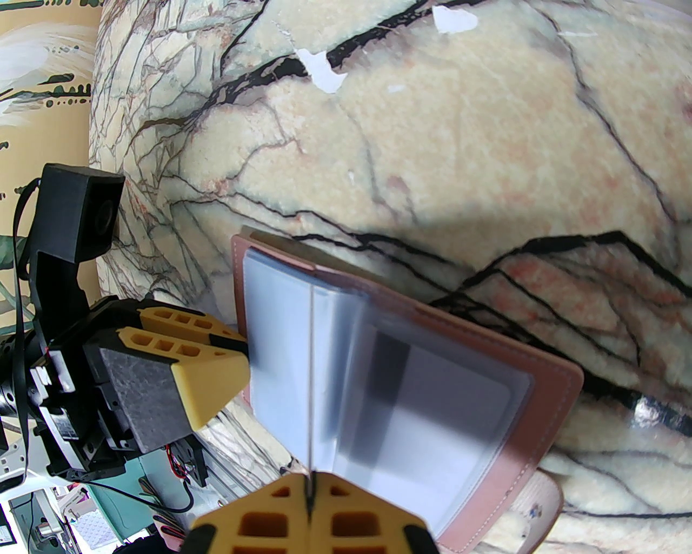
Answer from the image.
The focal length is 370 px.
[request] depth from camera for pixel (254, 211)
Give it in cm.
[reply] 16.8 cm
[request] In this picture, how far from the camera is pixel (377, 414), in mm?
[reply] 124 mm
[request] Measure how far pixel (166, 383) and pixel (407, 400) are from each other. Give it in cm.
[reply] 9.8 cm
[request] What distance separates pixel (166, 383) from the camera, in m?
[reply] 0.141 m
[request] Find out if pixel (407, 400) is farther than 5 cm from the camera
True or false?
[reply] true
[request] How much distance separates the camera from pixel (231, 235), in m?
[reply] 0.187 m
